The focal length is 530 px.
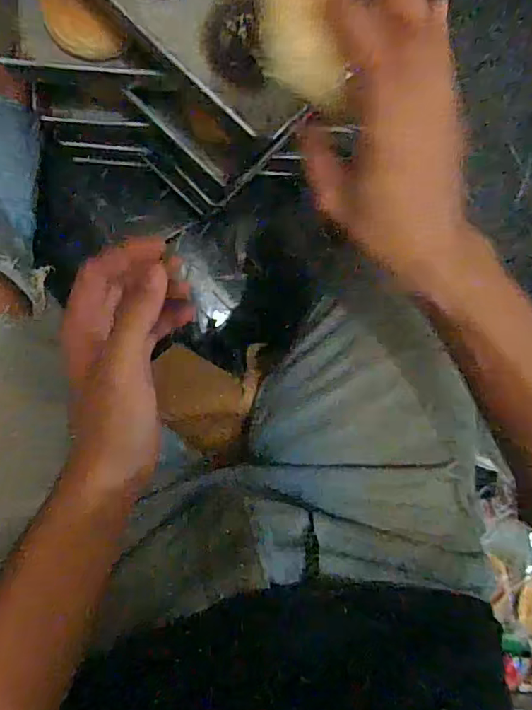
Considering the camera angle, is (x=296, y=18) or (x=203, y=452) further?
(x=203, y=452)

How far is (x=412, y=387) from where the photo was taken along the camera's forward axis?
1.512 ft

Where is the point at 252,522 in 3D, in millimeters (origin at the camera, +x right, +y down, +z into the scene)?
(-11, 127, 429)

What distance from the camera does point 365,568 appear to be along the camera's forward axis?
43.2 cm

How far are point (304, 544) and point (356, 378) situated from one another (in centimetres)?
14.3

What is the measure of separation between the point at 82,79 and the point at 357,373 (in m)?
0.434

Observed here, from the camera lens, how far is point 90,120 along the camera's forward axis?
1.918 feet

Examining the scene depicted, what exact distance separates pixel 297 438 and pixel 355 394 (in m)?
0.066

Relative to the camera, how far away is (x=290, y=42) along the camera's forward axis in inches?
10.75

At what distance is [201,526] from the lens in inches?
16.96

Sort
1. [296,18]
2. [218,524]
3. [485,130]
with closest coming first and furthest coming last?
[296,18]
[218,524]
[485,130]

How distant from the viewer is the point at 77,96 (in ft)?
1.856

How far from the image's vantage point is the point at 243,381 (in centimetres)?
56.5

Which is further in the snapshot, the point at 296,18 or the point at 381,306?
the point at 381,306

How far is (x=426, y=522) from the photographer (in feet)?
1.480

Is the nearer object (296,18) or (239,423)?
(296,18)

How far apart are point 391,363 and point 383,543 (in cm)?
14.1

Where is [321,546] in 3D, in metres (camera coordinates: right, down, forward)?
(0.041, 0.144, 0.432)

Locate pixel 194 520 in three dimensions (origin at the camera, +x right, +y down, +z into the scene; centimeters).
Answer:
(-5.7, 12.8, 43.5)

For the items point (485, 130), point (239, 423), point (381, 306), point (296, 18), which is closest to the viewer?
point (296, 18)

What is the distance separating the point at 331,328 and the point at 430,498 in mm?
160

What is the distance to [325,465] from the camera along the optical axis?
19.08 inches

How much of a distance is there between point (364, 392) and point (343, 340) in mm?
50
